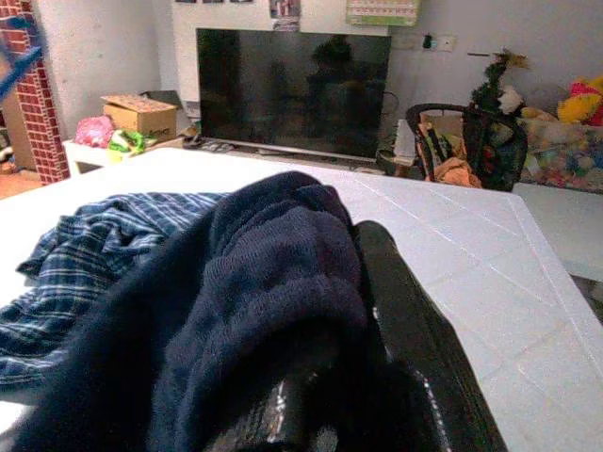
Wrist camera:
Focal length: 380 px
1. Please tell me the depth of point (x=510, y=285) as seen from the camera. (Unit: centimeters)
42.1 centimeters.
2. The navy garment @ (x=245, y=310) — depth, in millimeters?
60 millimeters.
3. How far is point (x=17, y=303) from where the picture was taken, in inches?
11.1 inches.
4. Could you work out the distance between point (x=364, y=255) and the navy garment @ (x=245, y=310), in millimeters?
28 millimeters.
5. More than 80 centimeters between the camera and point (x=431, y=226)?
No.
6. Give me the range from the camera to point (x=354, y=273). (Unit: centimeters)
7.0 centimeters.
